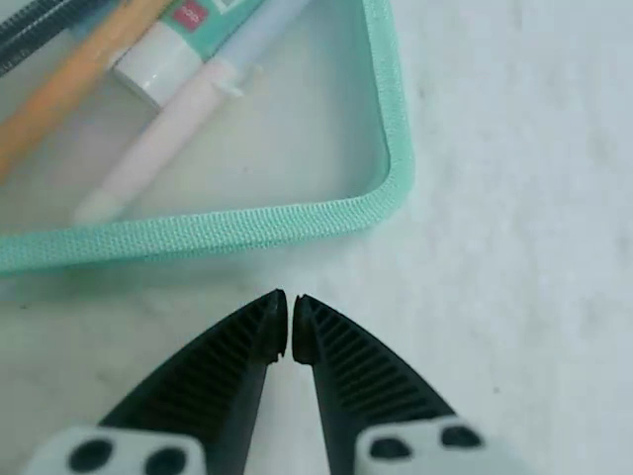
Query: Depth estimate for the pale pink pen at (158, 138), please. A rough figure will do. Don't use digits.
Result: fifteen centimetres
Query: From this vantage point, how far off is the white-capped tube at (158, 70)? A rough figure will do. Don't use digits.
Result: fifteen centimetres
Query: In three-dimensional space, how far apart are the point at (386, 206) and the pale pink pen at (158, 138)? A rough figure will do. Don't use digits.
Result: eight centimetres
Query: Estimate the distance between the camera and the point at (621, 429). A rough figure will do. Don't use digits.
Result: fifteen centimetres
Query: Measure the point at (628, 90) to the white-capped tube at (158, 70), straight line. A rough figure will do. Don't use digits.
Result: seventeen centimetres
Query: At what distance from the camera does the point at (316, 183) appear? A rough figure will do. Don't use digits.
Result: sixteen centimetres
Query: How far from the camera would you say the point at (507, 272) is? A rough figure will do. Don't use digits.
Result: sixteen centimetres
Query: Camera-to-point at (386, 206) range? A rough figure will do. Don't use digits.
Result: fifteen centimetres
